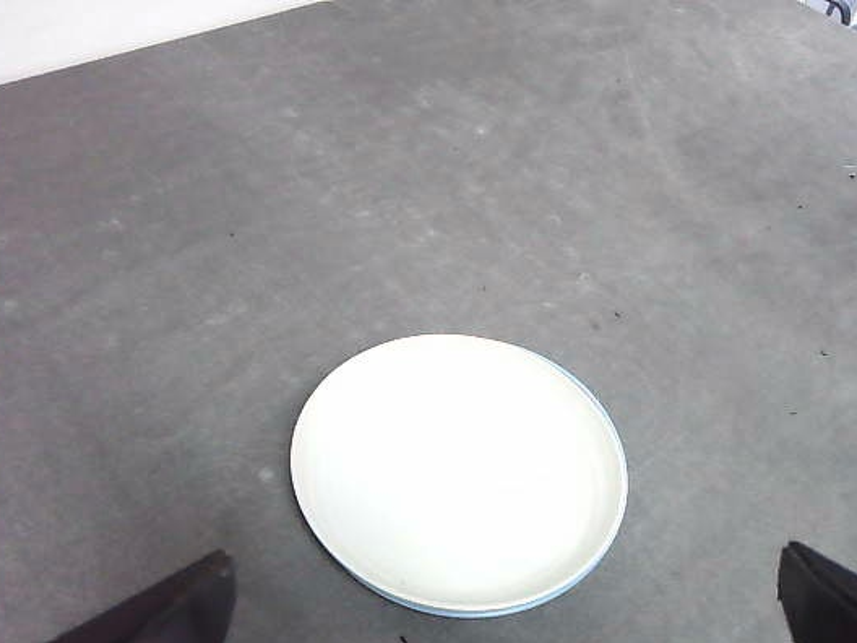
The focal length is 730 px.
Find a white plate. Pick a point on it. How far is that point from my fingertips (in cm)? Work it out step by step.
Where the fingertips would meet: pixel (516, 567), depth ≈ 12.3 cm
White plate: pixel (460, 474), depth ≈ 47.8 cm
Ahead = object depth − fingertip depth = 47.8 − 12.3 = 35.5 cm
Right of the fingertips ≈ -3.4 cm
Down from the fingertips ≈ 2.5 cm
Total distance = √(ahead² + right² + down²) = √(35.5² + (-3.4)² + 2.5²) = 35.7 cm
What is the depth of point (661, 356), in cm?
56.2
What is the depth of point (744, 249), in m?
0.653
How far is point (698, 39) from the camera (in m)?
0.877
